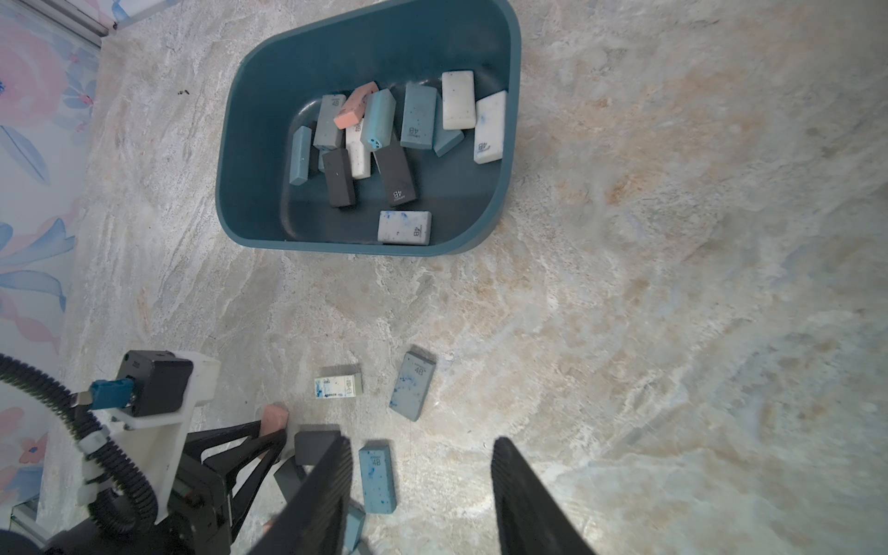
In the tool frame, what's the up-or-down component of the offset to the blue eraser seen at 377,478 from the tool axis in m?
down by 0.156
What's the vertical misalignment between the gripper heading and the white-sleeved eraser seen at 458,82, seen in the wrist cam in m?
up by 0.106
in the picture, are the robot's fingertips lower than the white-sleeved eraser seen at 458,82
yes
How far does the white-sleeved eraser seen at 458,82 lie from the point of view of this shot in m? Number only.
0.241
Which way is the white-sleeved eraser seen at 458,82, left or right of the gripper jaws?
right
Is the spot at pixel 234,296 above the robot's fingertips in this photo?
yes
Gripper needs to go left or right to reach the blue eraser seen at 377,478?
left
